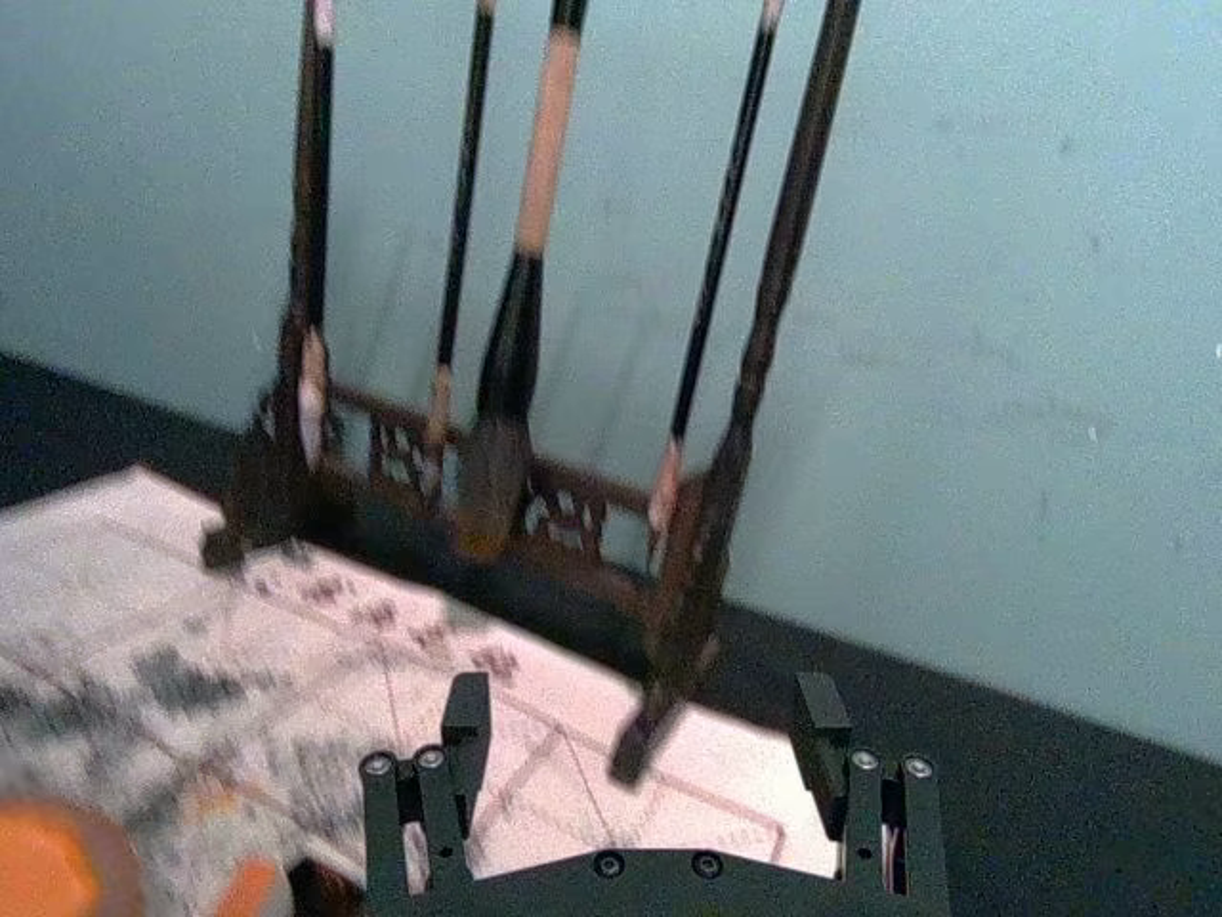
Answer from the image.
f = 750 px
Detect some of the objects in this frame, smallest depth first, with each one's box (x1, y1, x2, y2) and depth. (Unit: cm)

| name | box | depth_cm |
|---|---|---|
| white paper sheet | [0, 468, 836, 913] | 30.3 |
| calligraphy brush | [454, 0, 586, 560] | 32.4 |

